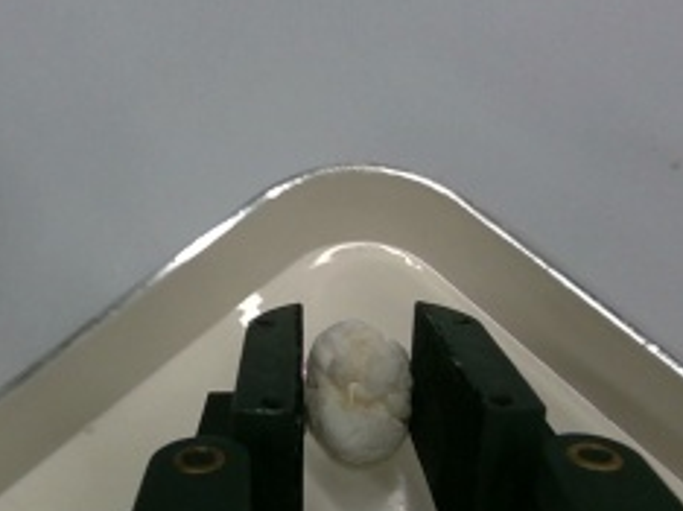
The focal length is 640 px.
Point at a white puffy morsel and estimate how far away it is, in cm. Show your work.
Position in the image: (354, 363)
Edges: (359, 322), (359, 462)
Span in the image = 462 − 322 = 140 px
True span ≈ 2.1 cm
Distance = focal length × true span ÷ span in the image = 640 × 2.1 ÷ 140 = 9.6 cm
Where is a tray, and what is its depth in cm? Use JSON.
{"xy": [354, 240], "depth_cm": 14.2}
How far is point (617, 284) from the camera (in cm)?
13.3
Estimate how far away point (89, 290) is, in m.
0.15
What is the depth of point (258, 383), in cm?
7.9
